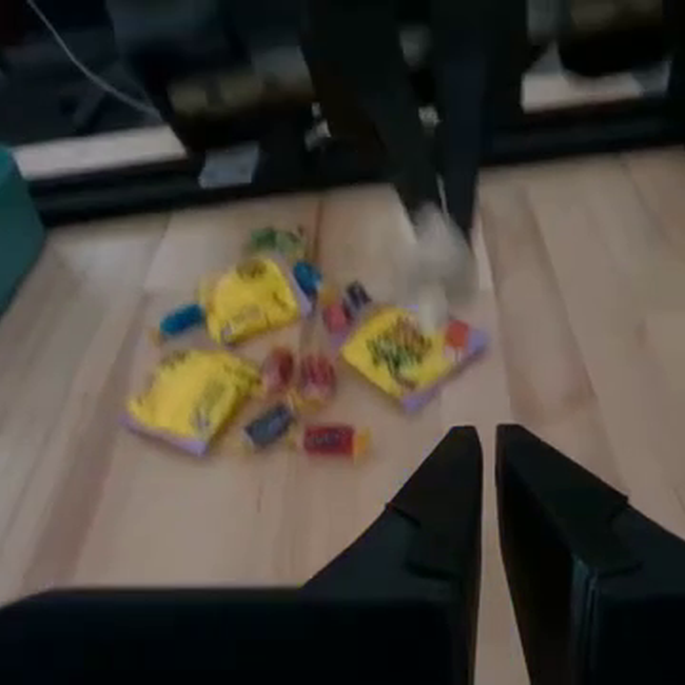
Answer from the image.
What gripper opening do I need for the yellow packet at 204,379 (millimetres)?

70 mm

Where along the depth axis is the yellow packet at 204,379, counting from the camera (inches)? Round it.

16 in

